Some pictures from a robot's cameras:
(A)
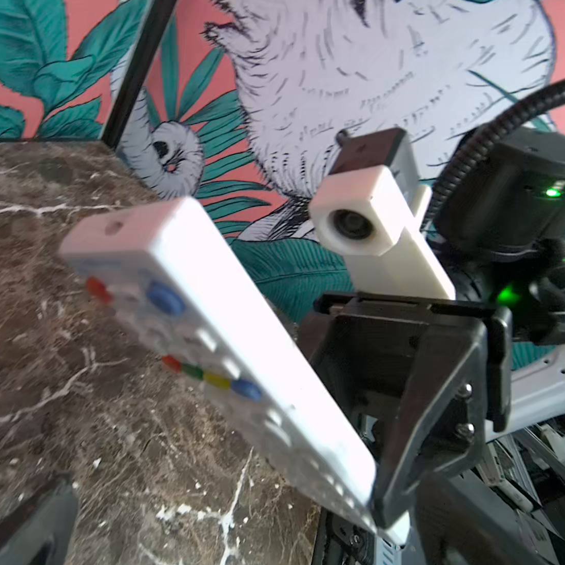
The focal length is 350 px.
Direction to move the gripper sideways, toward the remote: left.
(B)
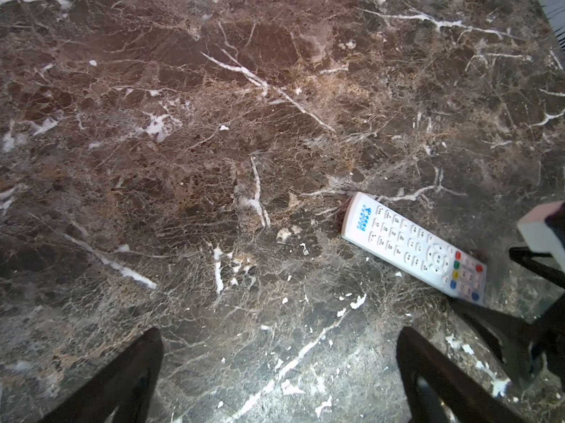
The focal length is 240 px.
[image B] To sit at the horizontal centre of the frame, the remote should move left.
